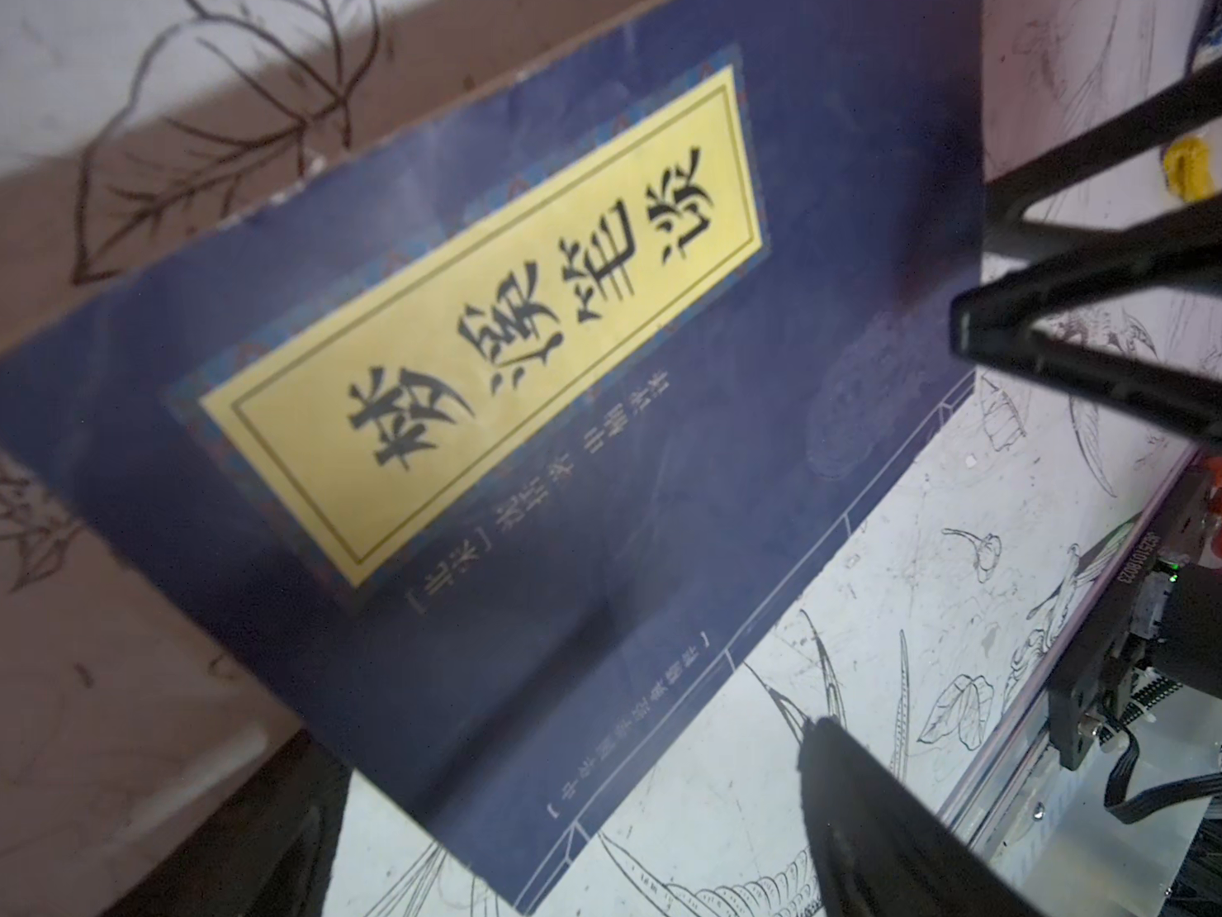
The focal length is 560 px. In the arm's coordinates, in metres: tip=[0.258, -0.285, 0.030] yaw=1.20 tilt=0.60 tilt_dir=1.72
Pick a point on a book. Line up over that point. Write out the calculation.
Book: at (495, 428)
Going straight down, the gripper lands at: (539, 720)
Offset right in the image ≈ -0.010 m
Offset up in the image ≈ 0.053 m
Image right, in the arm's axes = (cos(yaw), sin(yaw)) = (cos(1.20), sin(1.20)) = (0.362, 0.932)
Image up, in the arm's axes = (-sin(yaw), cos(yaw)) = (-0.932, 0.362)
Move = offset right × image right + offset up × image up = -0.010 × (0.362, 0.932) + 0.053 × (-0.932, 0.362) = (-0.053, 0.010) m
New position = tip + move = (0.258, -0.285) + (-0.053, 0.010) = (0.205, -0.275) m
Length of the move = √((-0.053)² + 0.010²) = 0.054 m
Lined up before moving (within 0.02 m)? 0.054 ≥ 0.02, so no
